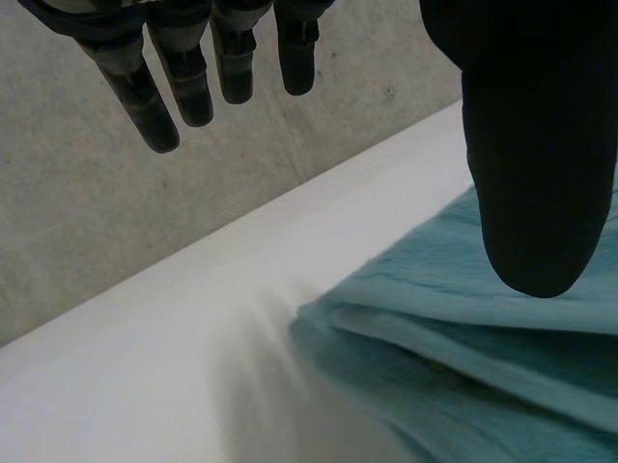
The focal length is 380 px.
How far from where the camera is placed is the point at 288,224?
0.521 metres

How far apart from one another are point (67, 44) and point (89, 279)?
1.076ft

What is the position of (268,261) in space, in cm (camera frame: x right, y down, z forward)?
(-4.7, 3.1, 43.4)

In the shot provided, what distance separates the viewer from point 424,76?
27.67 inches

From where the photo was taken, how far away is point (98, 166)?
0.542 m

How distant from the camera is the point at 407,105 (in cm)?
70.4

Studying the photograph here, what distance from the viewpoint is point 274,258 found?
436 mm

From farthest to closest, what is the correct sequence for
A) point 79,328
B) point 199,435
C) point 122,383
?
1. point 79,328
2. point 122,383
3. point 199,435

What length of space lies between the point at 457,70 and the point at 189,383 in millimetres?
718

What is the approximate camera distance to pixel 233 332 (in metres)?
0.333

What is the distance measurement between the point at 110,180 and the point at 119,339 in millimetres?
253

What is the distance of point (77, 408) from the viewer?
0.325m

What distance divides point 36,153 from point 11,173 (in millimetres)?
41

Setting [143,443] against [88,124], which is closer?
[143,443]

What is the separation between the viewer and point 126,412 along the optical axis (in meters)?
0.291

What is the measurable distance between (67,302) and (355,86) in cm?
58.0

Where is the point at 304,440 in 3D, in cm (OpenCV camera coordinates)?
(-0.3, 11.3, 20.6)

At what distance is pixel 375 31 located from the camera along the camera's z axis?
2.127 feet

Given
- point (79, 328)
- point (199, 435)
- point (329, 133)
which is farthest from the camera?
point (329, 133)

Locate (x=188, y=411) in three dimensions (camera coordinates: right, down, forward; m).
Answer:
(-0.085, 0.125, 0.265)

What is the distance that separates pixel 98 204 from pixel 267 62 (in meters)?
0.338

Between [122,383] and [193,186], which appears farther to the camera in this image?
[193,186]

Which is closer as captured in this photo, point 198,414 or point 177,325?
point 198,414
